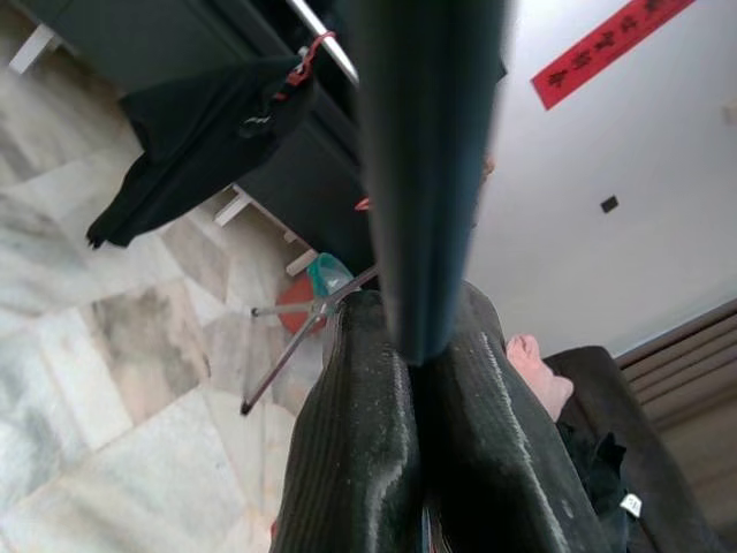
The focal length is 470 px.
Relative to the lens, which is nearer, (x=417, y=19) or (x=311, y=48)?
(x=417, y=19)

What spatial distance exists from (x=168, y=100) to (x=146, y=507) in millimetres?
817

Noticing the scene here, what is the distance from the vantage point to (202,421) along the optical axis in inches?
47.31

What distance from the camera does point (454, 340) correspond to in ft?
0.22

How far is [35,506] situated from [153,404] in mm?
306

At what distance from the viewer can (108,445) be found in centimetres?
95.7

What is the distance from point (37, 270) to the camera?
3.212 ft

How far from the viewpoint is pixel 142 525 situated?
945 millimetres

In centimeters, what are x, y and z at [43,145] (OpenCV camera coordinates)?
(-79.2, -31.9, 112.5)

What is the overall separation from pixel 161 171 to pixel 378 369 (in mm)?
979

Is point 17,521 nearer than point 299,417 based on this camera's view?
No

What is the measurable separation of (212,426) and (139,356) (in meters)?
0.27

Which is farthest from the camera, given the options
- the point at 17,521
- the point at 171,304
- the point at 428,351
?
the point at 171,304

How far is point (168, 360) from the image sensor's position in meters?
1.19

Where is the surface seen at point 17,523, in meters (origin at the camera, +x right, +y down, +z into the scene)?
(-0.590, 0.414, 0.783)

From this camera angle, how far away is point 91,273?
3.584 ft

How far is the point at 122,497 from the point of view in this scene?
93.7 centimetres

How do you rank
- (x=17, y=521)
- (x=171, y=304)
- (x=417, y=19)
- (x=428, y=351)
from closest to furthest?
(x=417, y=19), (x=428, y=351), (x=17, y=521), (x=171, y=304)

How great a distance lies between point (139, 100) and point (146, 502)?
2.635 ft

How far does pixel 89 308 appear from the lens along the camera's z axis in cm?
104.8

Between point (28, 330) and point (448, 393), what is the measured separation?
3.601ft

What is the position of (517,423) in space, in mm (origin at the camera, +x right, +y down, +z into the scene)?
(18, 18, 57)
